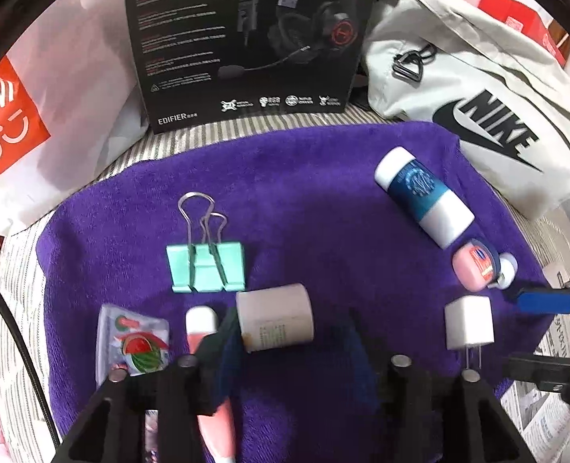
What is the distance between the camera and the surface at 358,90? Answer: 10 inches.
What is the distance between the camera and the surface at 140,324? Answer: 4 inches.
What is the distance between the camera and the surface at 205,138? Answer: 8 inches.
